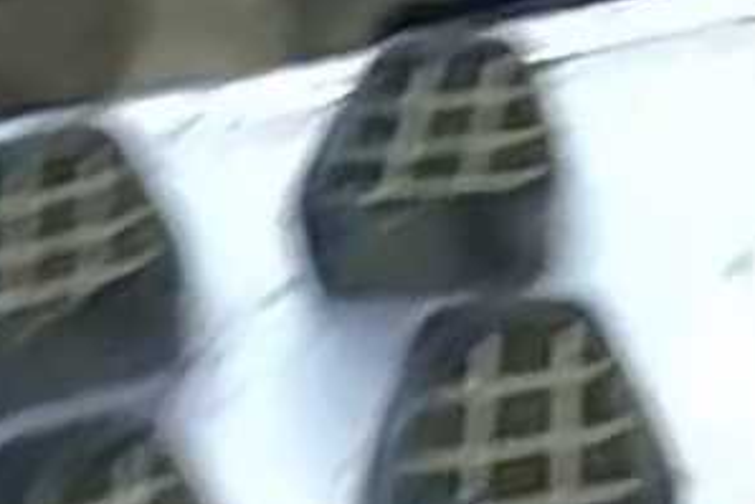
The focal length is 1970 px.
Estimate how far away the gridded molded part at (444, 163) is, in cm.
64.7
